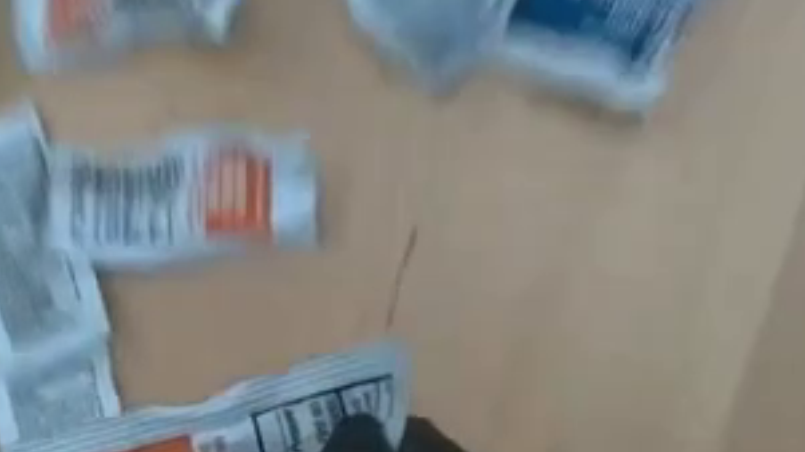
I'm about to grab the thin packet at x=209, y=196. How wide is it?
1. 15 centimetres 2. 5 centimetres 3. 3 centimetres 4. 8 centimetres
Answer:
3
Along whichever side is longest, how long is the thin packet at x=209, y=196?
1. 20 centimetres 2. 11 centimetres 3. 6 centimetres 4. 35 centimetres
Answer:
3
